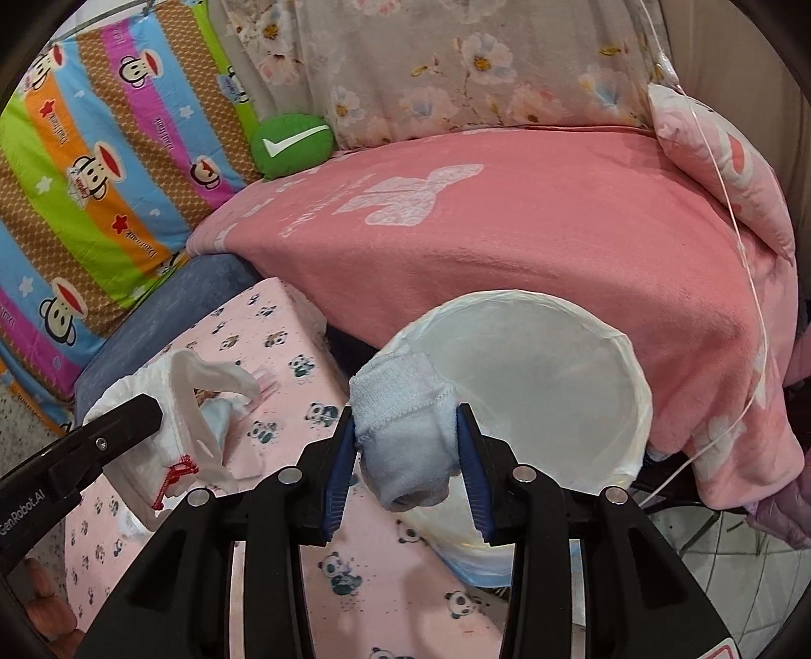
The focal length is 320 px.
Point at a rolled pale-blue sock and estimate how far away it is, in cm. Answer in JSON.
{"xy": [401, 421], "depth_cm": 10.1}
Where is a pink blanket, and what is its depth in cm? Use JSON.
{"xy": [557, 244], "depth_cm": 31.3}
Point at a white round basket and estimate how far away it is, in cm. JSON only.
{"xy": [582, 325], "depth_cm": 26.6}
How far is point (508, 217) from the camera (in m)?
0.375
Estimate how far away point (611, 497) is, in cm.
6.3
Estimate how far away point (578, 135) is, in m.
0.579
